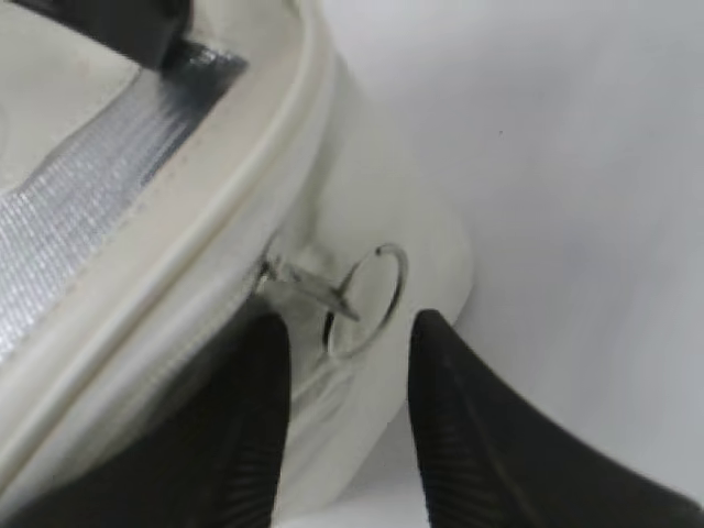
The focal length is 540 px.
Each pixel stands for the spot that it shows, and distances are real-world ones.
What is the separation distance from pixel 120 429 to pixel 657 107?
170 millimetres

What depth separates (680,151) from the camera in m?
0.161

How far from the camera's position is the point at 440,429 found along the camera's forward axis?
0.294ft

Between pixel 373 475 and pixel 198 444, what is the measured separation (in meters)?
0.102

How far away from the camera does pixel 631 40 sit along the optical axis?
7.03 inches

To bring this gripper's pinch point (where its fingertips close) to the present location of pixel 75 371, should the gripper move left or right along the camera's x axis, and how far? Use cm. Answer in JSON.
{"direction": "left", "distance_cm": 3.9}

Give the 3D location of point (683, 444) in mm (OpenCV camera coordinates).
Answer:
(81, 50, 135)

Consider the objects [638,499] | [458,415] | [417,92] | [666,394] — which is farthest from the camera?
[417,92]

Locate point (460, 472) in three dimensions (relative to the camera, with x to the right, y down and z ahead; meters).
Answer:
(0.015, 0.032, 0.076)

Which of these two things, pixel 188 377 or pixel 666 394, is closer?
pixel 188 377

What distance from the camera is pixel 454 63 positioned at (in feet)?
0.660

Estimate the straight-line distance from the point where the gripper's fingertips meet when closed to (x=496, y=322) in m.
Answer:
0.060

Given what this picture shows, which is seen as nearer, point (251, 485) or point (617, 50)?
point (251, 485)

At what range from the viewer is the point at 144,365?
81mm

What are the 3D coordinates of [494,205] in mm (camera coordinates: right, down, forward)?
(46, -13, 176)

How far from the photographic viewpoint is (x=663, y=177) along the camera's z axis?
160 millimetres

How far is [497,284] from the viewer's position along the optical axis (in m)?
0.166

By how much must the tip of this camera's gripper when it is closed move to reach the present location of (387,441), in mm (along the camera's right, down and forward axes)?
(11, 35, 46)

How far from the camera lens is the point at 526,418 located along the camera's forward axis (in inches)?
3.05

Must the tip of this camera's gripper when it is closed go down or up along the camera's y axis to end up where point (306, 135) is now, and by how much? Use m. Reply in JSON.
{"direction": "up", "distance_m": 0.042}

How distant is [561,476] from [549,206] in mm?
119

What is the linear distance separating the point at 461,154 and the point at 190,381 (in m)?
0.129

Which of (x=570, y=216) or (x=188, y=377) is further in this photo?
(x=570, y=216)

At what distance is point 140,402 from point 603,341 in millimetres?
122

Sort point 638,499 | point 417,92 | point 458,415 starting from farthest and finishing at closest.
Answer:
point 417,92
point 458,415
point 638,499

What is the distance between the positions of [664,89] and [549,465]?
5.78 inches

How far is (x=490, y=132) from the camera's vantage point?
0.610 feet
